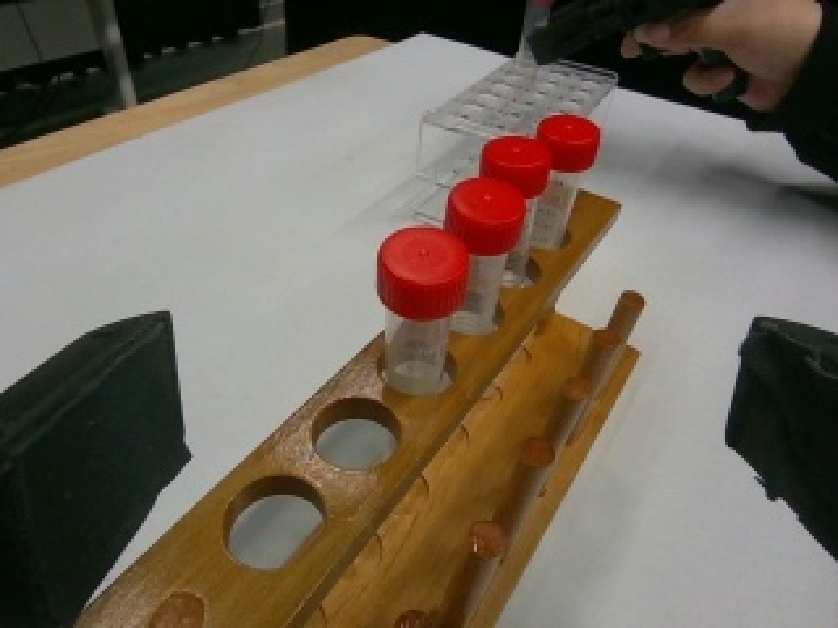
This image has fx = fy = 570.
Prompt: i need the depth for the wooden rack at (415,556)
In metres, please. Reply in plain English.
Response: The estimated depth of the wooden rack at (415,556) from the camera is 0.194 metres.

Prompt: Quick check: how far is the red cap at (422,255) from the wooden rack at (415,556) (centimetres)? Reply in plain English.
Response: distance from the red cap at (422,255) to the wooden rack at (415,556) is roughly 11.7 centimetres

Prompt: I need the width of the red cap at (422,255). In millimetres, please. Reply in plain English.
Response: The red cap at (422,255) measures 20 millimetres across.

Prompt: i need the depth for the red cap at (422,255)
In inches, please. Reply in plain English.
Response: Looking through the camera, the red cap at (422,255) is about 5.0 inches away.

